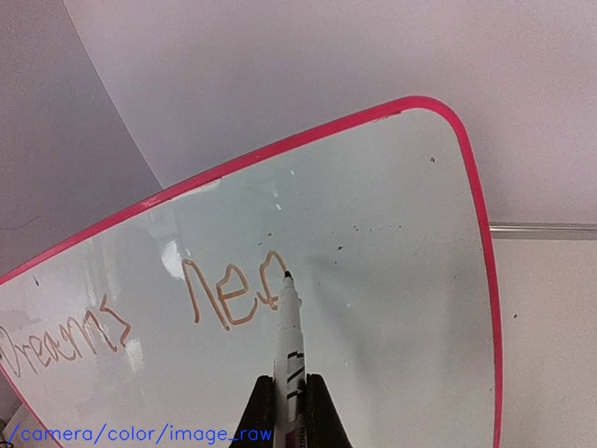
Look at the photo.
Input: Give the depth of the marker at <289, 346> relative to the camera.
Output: ~10.0 centimeters
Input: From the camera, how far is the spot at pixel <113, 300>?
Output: ~17.4 centimeters
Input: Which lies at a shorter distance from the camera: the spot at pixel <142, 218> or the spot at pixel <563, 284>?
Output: the spot at pixel <142, 218>
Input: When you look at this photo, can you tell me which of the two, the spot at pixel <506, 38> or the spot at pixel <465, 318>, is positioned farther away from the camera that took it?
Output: the spot at pixel <506, 38>
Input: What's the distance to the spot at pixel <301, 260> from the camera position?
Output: ~16.2 centimeters
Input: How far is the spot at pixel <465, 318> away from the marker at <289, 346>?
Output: ~12.3 centimeters
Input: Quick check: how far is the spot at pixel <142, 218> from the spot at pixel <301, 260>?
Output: ~8.9 centimeters
